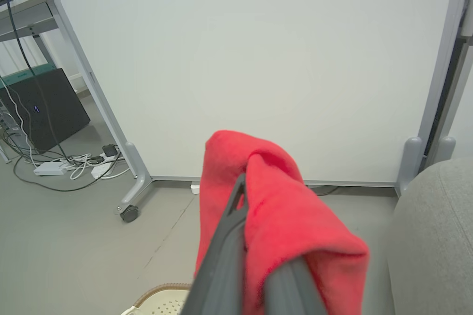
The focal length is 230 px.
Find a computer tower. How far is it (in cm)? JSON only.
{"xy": [69, 116], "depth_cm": 177.0}
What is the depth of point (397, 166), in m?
0.680
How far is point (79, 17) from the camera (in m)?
0.625
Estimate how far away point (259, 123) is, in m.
0.698
